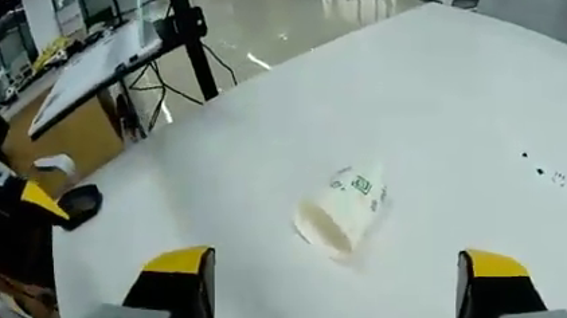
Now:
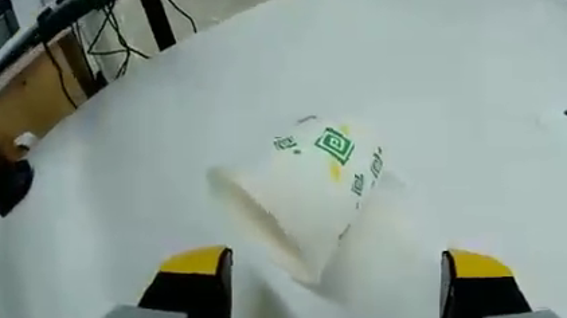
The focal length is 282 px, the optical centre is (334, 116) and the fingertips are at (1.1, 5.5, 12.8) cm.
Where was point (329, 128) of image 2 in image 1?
[358, 175]
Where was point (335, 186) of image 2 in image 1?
[362, 207]
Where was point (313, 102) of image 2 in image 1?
[342, 149]
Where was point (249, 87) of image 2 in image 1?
[293, 137]
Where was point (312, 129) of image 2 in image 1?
[349, 176]
